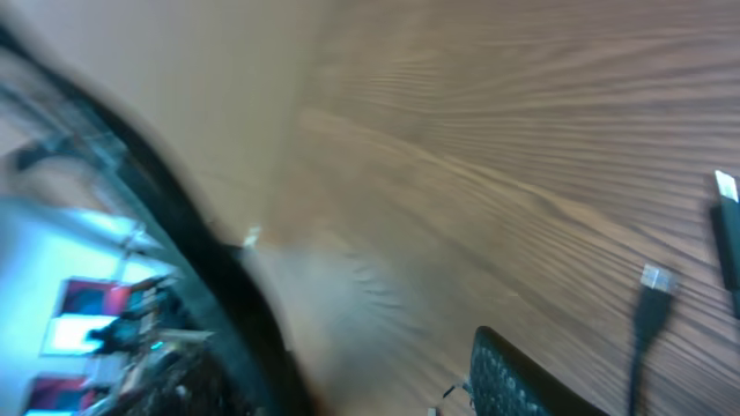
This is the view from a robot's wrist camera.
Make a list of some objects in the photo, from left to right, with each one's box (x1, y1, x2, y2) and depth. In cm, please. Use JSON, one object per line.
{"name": "black USB cable", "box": [628, 265, 679, 415], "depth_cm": 21.7}
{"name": "black USB connector", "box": [710, 171, 740, 319], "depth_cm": 20.1}

